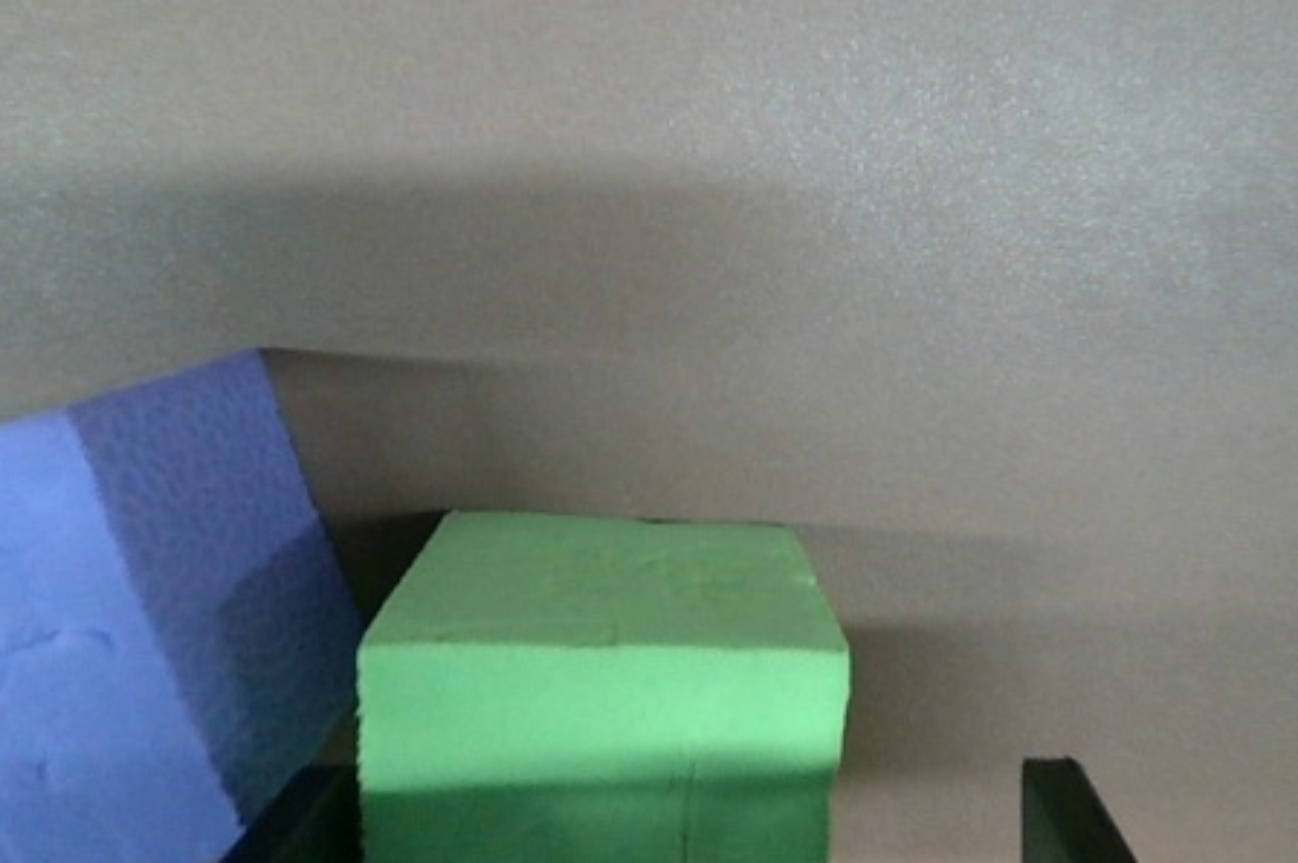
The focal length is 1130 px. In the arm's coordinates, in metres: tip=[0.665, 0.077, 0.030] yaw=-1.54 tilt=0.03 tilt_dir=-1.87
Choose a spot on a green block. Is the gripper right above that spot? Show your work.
Green block: pixel (604, 818)
Where the gripper would land: (694, 780)
Error right in the picture ≈ -0.011 m
Error up in the picture ≈ 0.008 m, after correcting for the viewing angle (in raw pixels, the point is below the landing spot)
Picture right, in the arm's axes = (cos(yaw), sin(yaw)) = (cos(-1.54), sin(-1.54)) = (0.031, -1.000)
Picture up, in the arm's axes = (-sin(yaw), cos(yaw)) = (1.000, 0.031)
Move = error right × picture right + error up × picture up = -0.011 × (0.031, -1.000) + 0.008 × (1.000, 0.031) = (0.008, 0.011) m
Goal = tip + move = (0.665, 0.077) + (0.008, 0.011) = (0.673, 0.088) m
Distance to move = √(0.008² + 0.011²) = 0.014 m
Lined up (within 0.02 m)? 0.014 < 0.02, so yes
